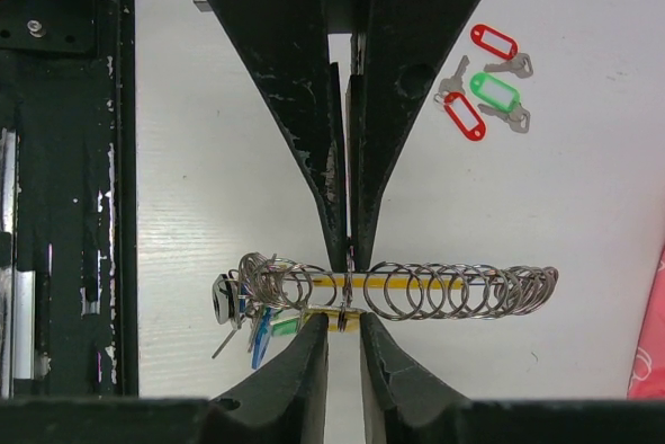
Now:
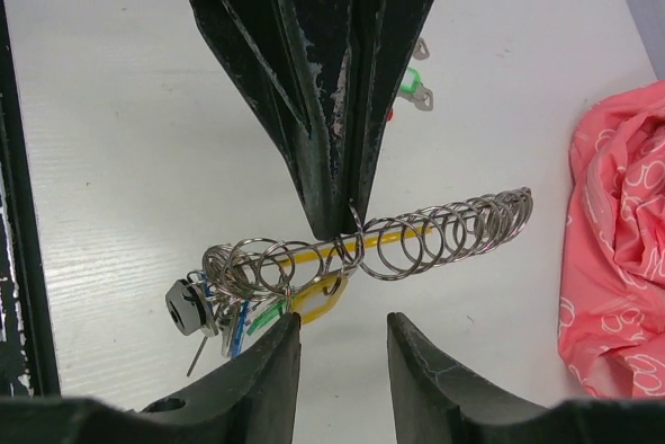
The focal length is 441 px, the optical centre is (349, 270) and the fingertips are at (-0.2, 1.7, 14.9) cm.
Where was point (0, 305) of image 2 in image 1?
[98, 281]
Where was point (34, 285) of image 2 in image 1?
[127, 265]
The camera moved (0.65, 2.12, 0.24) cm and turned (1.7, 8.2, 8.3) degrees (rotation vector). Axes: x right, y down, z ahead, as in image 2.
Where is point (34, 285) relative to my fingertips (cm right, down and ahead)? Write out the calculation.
Match in image 1: (127, 265)
Lens distortion: small
Without the rotation = (127, 265) rotated by (-1.7, -8.2, -8.3) degrees = (44, 318)
Disparity in y = 318 - 285 = 33 px
Pixels from centre = 318 - 270 = 48 px
Depth = (focal length · move down - pixels from centre · move ahead) / disparity = (441 · 2.12 - 48 · 0.24) / 33 = (934.92 - 11.52) / 33 = 923.4 / 33 = 28.0 cm
Right of the camera ≈ -20.3 cm
Down from the camera ≈ 1.0 cm
From the fingertips = (right, down, depth) - fingertips = (-20.3, 1.0, 28.0) - (-0.2, 1.7, 14.9) = (-20.1, -0.7, 13.1) cm
Is that point where the fingertips would close? no
